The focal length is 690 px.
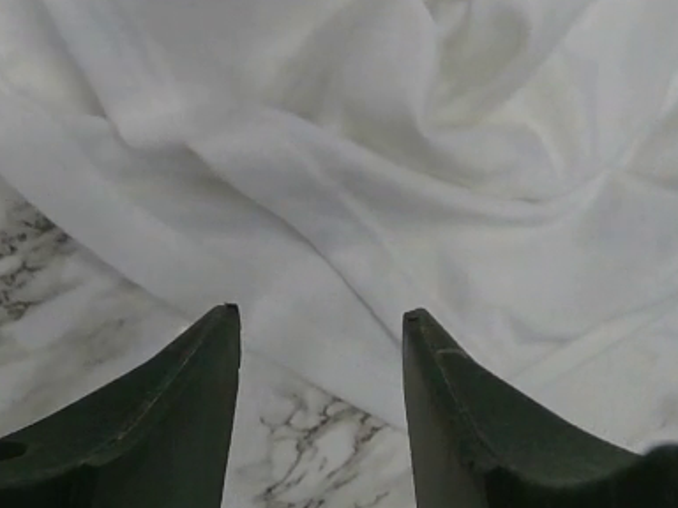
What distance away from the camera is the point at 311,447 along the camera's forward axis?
213 mm

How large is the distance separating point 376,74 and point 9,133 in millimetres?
92

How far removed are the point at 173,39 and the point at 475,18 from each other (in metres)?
0.073

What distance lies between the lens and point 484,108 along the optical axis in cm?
18.9

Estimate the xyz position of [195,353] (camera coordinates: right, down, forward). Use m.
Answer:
(-0.023, 0.016, 0.113)

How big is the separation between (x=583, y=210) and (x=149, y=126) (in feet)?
0.430

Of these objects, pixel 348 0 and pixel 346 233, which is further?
pixel 346 233

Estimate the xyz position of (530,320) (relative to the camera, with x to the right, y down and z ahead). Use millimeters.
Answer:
(61, 21, 220)

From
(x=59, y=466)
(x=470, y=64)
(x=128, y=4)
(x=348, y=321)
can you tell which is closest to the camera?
(x=59, y=466)

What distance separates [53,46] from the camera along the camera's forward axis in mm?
160

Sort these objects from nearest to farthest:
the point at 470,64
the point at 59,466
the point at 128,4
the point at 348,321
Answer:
the point at 59,466, the point at 128,4, the point at 470,64, the point at 348,321

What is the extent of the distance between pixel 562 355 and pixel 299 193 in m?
0.107

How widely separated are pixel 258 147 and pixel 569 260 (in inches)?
4.13

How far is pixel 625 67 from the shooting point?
0.659 feet

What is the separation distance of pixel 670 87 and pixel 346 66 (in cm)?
10.3

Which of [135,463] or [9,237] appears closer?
[135,463]

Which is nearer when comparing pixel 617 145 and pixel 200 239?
pixel 200 239

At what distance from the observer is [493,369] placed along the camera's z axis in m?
0.222

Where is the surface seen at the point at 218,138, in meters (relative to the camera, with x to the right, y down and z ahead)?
(-0.031, -0.030, 0.176)

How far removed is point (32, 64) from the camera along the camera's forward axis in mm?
160

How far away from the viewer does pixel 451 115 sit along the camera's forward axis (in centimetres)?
18.8

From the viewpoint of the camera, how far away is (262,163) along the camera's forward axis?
181 millimetres

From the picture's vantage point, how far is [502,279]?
0.213 meters
